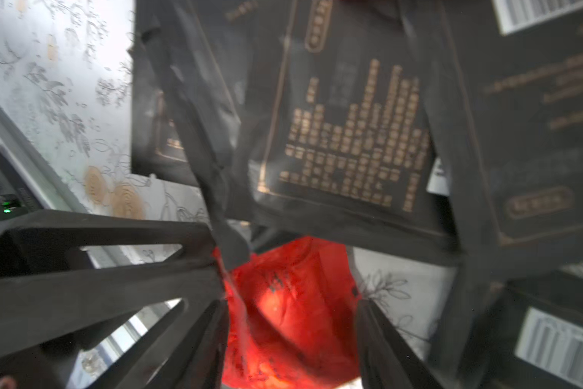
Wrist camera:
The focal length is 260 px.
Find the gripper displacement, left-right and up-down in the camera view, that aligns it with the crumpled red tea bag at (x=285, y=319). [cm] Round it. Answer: left: 0 cm / down: 1 cm
